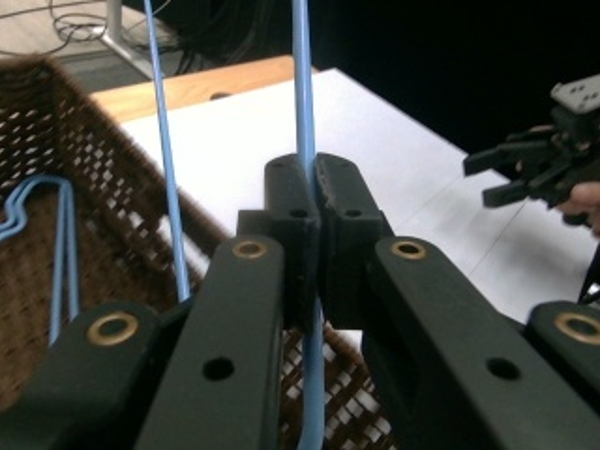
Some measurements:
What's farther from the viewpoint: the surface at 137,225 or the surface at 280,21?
The surface at 280,21
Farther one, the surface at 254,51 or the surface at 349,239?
The surface at 254,51
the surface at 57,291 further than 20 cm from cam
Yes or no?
Yes
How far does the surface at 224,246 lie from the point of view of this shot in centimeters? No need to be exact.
Roughly 8 cm
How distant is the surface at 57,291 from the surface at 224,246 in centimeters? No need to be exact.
Roughly 26 cm
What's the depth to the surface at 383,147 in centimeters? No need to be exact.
Roughly 60 cm
